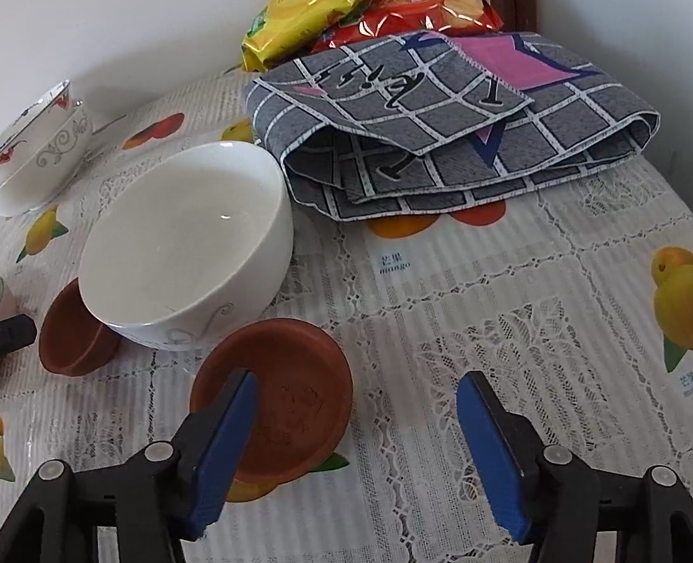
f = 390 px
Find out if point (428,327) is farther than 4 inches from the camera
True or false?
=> true
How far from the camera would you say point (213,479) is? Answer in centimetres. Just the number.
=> 7.3
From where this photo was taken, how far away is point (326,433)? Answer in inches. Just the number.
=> 5.4
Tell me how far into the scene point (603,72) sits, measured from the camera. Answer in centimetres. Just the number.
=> 20.8
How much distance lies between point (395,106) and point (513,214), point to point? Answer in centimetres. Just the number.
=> 11.1
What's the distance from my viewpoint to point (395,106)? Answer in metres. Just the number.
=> 0.248
